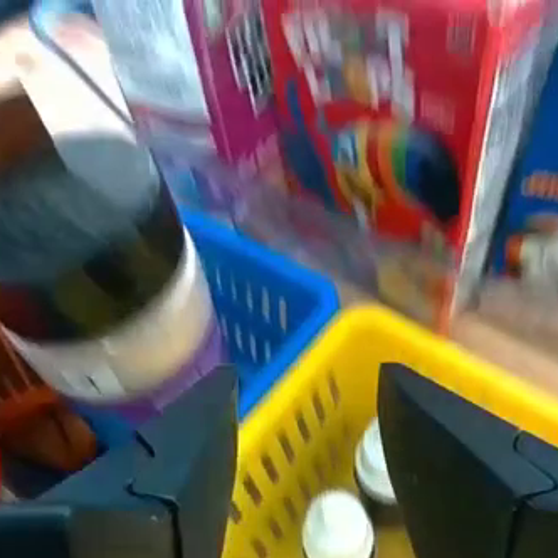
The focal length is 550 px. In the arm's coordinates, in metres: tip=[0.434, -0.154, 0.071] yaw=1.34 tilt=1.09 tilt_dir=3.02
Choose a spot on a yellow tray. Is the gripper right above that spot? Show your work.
Yellow tray: at (306, 426)
Where the gripper would land: (344, 486)
Error right in the picture ≈ -0.008 m
Error up in the picture ≈ 0.013 m
Picture right, in the arm's axes = (cos(yaw), sin(yaw)) = (cos(1.34), sin(1.34)) = (0.229, 0.973)
Picture up, in the arm's axes = (-sin(yaw), cos(yaw)) = (-0.973, 0.229)
Move = error right × picture right + error up × picture up = -0.008 × (0.229, 0.973) + 0.013 × (-0.973, 0.229) = (-0.014, -0.005) m
Target = tip + move = (0.434, -0.154) + (-0.014, -0.005) = (0.420, -0.159) m
Distance to move = √((-0.014)² + (-0.005)²) = 0.015 m
Lined up (within 0.02 m)? 0.015 < 0.02, so yes
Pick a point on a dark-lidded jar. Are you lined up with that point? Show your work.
Dark-lidded jar: at (71, 246)
Where the gripper would land: (344, 486)
Error right in the picture ≈ -0.039 m
Error up in the picture ≈ 0.013 m
Picture right, in the arm's axes = (cos(yaw), sin(yaw)) = (cos(1.34), sin(1.34)) = (0.229, 0.973)
Picture up, in the arm's axes = (-sin(yaw), cos(yaw)) = (-0.973, 0.229)
Move = error right × picture right + error up × picture up = -0.039 × (0.229, 0.973) + 0.013 × (-0.973, 0.229) = (-0.022, -0.035) m
Target = tip + move = (0.434, -0.154) + (-0.022, -0.035) = (0.412, -0.189) m
Distance to move = √((-0.022)² + (-0.035)²) = 0.041 m
Lined up (within 0.02 m)? 0.041 ≥ 0.02, so no
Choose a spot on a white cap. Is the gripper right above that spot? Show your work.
White cap: at (340, 531)
Where the gripper would land: (344, 486)
Error right in the picture ≈ -0.002 m
Error up in the picture ≈ -0.014 m
Picture right, in the arm's axes = (cos(yaw), sin(yaw)) = (cos(1.34), sin(1.34)) = (0.229, 0.973)
Picture up, in the arm's axes = (-sin(yaw), cos(yaw)) = (-0.973, 0.229)
Move = error right × picture right + error up × picture up = -0.002 × (0.229, 0.973) + (-0.014) × (-0.973, 0.229) = (0.013, -0.005) m
Target = tip + move = (0.434, -0.154) + (0.013, -0.005) = (0.447, -0.159) m
Distance to move = √(0.013² + (-0.005)²) = 0.014 m
Lined up (within 0.02 m)? 0.014 < 0.02, so yes
